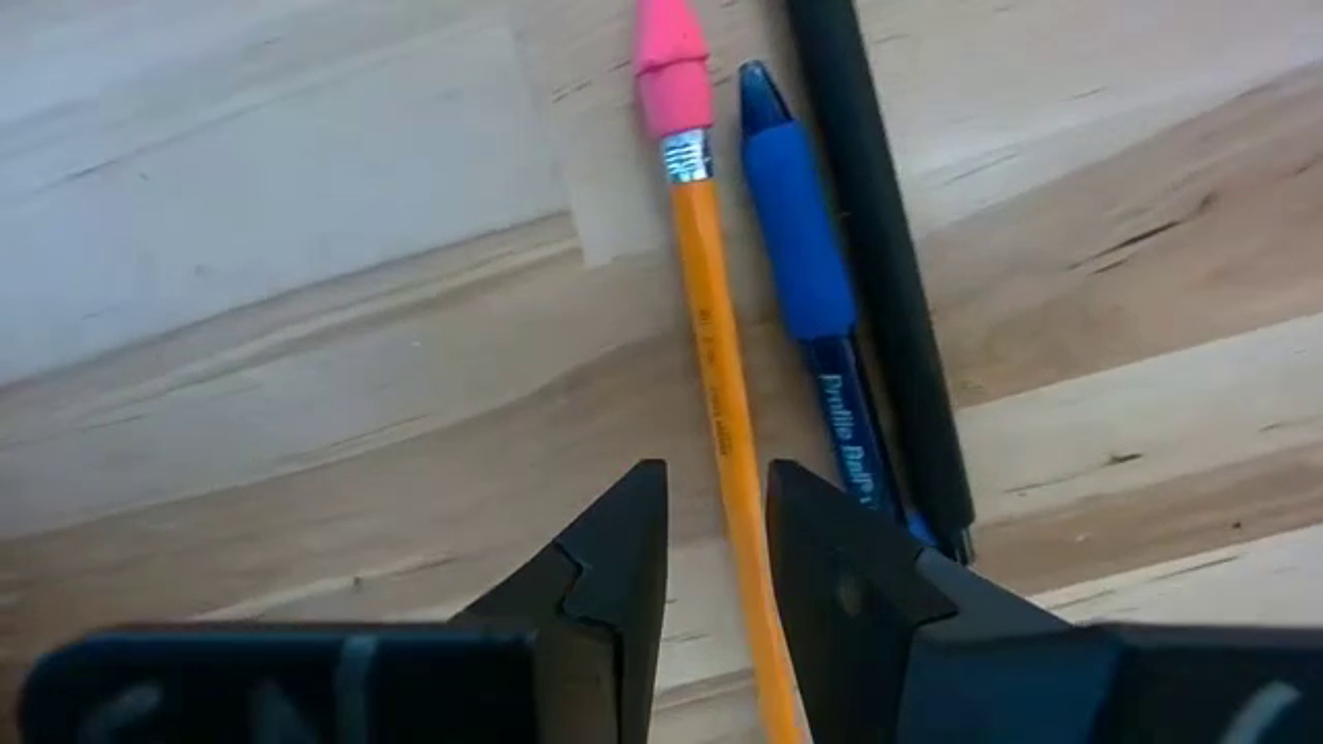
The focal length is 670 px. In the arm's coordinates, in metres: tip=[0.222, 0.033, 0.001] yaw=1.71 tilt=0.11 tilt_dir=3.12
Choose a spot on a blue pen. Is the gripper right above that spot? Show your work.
Blue pen: pixel (813, 290)
Spot straight below the gripper: (722, 471)
Offset right in the image ≈ 0.015 m
Offset up in the image ≈ 0.032 m
Image right, in the arm's axes = (cos(yaw), sin(yaw)) = (cos(1.71), sin(1.71)) = (-0.139, 0.990)
Image up, in the arm's axes = (-sin(yaw), cos(yaw)) = (-0.990, -0.139)
Move = offset right · image right + offset up · image up = 0.015 · (-0.139, 0.990) + 0.032 · (-0.990, -0.139) = (-0.034, 0.010) m
Target = tip + move = (0.222, 0.033) + (-0.034, 0.010) = (0.188, 0.043) m
Distance to move = √((-0.034)² + 0.010²) = 0.035 m
Lined up (within 0.02 m)? 0.035 ≥ 0.02, so no
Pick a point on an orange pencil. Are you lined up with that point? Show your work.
Orange pencil: pixel (712, 393)
Spot straight below the gripper: (722, 471)
Offset right in the image ≈ -0.002 m
Offset up in the image ≈ 0.014 m
Image right, in the arm's axes = (cos(yaw), sin(yaw)) = (cos(1.71), sin(1.71)) = (-0.139, 0.990)
Image up, in the arm's axes = (-sin(yaw), cos(yaw)) = (-0.990, -0.139)
Move = offset right · image right + offset up · image up = -0.002 · (-0.139, 0.990) + 0.014 · (-0.990, -0.139) = (-0.014, -0.004) m
Target = tip + move = (0.222, 0.033) + (-0.014, -0.004) = (0.208, 0.029) m
Distance to move = √((-0.014)² + (-0.004)²) = 0.015 m
Lined up (within 0.02 m)? 0.015 < 0.02, so yes
